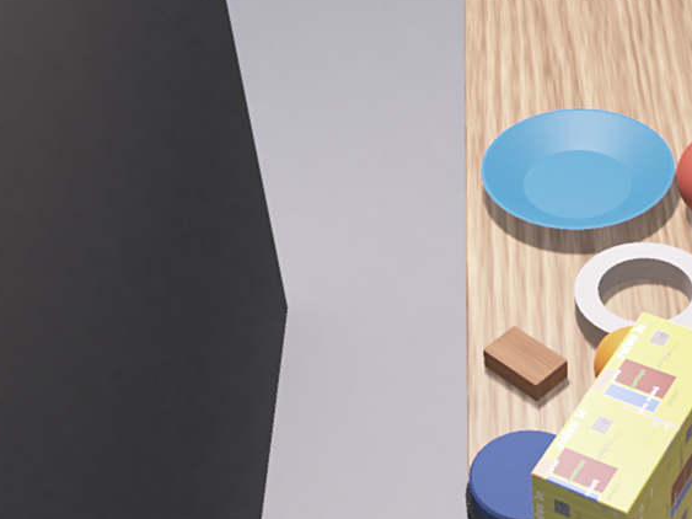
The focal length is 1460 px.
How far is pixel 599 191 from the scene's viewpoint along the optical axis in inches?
50.52

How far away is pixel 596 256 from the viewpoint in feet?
3.910

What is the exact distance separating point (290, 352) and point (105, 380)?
1.016 meters

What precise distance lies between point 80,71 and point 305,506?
979 mm

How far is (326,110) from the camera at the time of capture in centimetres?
289.2

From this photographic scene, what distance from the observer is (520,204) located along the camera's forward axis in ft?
4.175

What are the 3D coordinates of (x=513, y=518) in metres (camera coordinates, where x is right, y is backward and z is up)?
(0.102, -0.889, -0.158)

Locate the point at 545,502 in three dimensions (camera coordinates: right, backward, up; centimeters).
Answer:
(10.8, -78.9, -13.2)

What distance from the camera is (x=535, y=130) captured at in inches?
52.63

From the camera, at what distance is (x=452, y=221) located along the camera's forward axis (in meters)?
2.596

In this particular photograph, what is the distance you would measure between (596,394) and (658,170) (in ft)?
1.650

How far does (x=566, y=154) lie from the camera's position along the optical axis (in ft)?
4.354

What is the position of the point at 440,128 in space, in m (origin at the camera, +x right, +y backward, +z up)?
(0.183, -2.804, 0.253)

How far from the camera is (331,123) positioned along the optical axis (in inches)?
112.48

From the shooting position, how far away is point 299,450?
224.1cm
